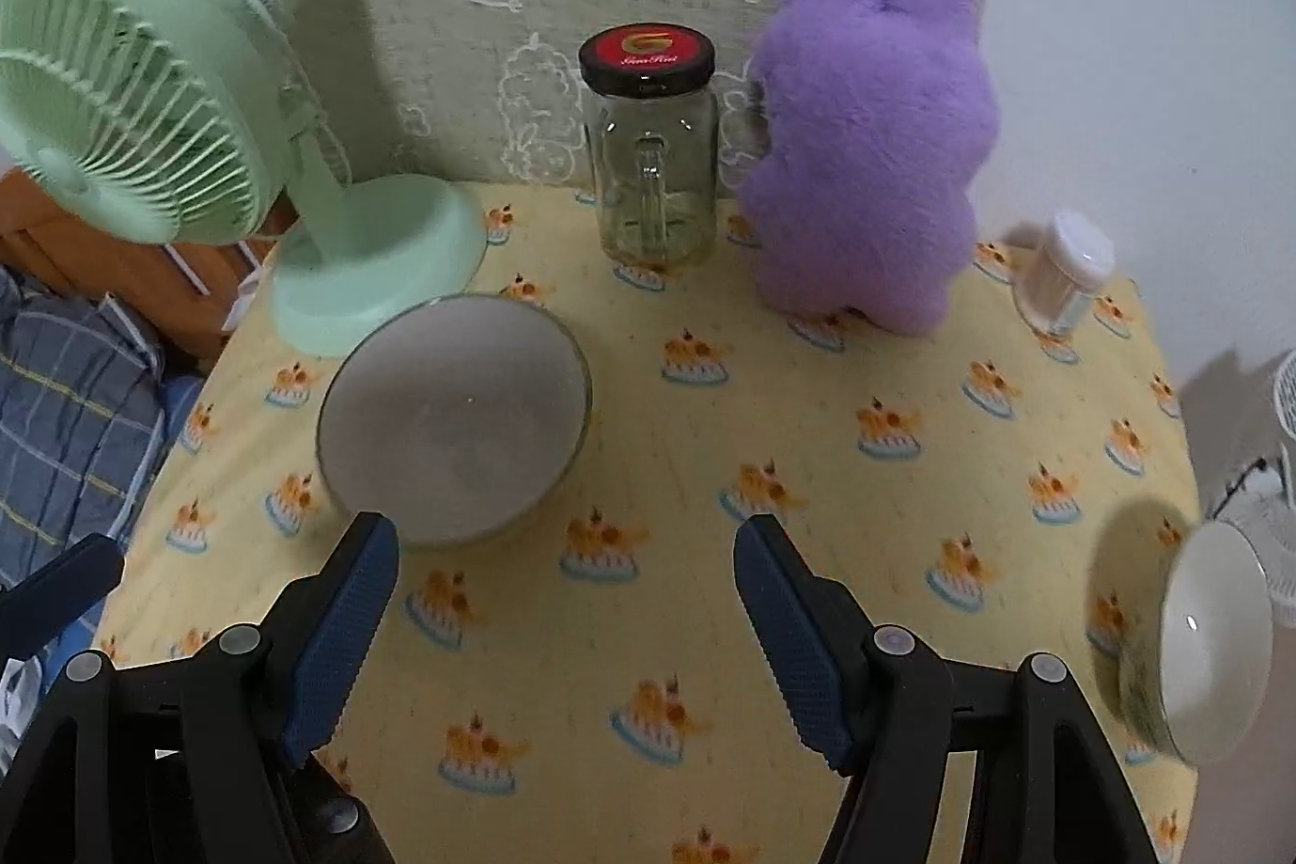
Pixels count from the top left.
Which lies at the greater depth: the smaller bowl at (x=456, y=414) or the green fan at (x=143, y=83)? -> The smaller bowl is the farther one.
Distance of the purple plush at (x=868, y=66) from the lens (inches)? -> Looks like 8.7 inches.
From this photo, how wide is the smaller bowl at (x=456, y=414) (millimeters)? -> Roughly 126 millimeters.
